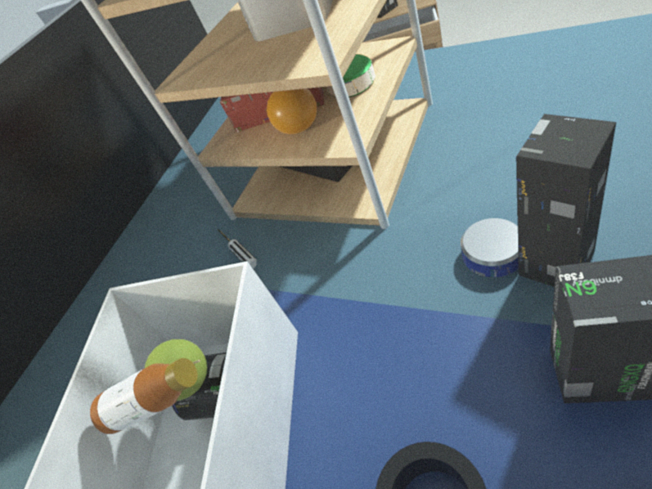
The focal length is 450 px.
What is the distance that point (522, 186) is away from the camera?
48.9cm

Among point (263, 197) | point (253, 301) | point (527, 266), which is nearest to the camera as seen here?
point (253, 301)

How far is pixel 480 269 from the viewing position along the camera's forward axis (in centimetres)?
61.4

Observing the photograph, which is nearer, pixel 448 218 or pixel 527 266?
pixel 527 266

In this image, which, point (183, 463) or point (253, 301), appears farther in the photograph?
point (183, 463)

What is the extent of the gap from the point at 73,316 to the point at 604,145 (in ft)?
2.897

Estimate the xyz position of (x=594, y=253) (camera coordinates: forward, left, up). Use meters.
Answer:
(0.597, -0.353, -0.012)

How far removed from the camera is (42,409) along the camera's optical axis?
0.728 meters

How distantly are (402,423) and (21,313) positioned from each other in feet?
2.227

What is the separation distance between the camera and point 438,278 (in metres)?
0.649

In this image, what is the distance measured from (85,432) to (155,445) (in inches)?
4.96

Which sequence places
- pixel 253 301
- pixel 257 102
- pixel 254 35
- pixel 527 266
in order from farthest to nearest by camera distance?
pixel 257 102 > pixel 254 35 > pixel 527 266 > pixel 253 301

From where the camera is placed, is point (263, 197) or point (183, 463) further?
point (263, 197)

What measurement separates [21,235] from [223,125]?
0.400 m

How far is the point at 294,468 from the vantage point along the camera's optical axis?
21.28 inches

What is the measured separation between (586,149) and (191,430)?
1.909 ft

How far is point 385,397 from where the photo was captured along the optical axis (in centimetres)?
56.0

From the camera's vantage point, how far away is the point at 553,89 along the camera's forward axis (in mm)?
836

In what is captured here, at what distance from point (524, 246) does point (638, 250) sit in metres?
0.156

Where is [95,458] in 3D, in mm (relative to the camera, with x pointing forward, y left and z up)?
(520, 264, -245)

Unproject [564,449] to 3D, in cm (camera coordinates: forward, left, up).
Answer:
(46.6, -24.5, -21.0)

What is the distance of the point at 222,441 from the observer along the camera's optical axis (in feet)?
1.381

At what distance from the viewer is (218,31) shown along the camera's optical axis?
2.582ft
